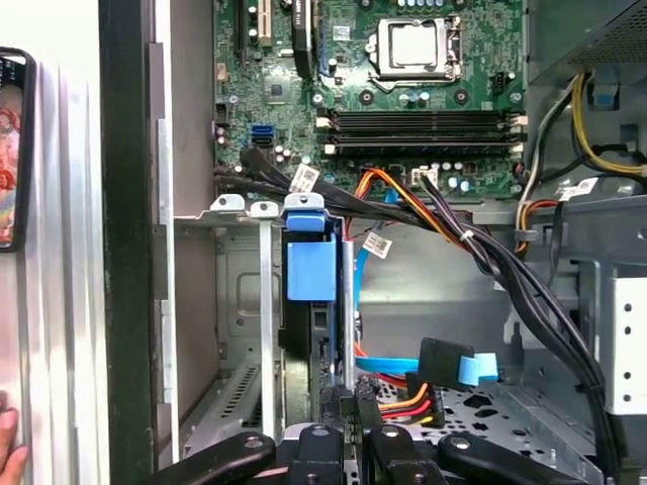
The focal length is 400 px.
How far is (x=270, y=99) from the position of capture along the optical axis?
12.39 inches

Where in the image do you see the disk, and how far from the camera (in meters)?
(308, 304), 0.183 meters

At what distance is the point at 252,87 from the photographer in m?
0.315

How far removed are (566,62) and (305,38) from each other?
7.44 inches

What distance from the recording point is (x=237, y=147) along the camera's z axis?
0.315 metres

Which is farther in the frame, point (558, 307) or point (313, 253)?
point (558, 307)

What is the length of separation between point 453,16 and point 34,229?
38.6 centimetres

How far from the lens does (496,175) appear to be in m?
0.317

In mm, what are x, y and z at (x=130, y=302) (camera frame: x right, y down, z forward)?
(-78, 23, 162)

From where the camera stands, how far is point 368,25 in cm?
31.5

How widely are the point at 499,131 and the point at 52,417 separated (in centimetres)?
44.4

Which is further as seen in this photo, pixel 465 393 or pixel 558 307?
pixel 465 393

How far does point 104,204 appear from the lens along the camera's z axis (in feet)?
0.527

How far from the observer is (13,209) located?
1.068 ft

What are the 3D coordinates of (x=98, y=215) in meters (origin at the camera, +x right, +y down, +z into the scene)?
(-0.190, -0.027, 0.336)

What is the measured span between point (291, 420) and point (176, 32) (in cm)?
22.7

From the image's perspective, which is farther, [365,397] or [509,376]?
[509,376]

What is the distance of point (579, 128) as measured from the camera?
0.948 ft
